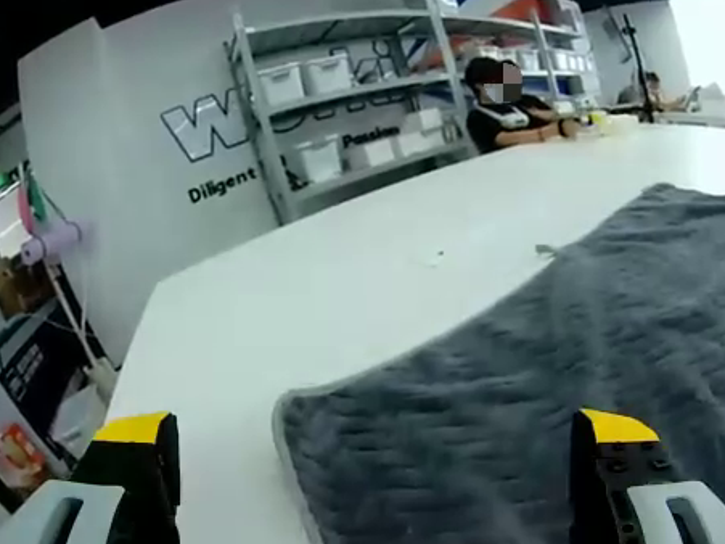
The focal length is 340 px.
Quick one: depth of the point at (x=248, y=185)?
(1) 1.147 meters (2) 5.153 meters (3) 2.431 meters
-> 3
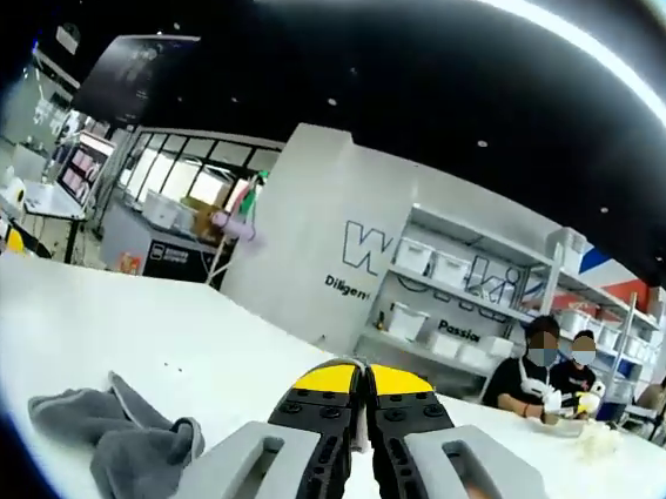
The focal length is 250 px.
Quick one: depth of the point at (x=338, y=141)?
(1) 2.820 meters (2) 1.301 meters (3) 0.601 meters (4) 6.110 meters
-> 1
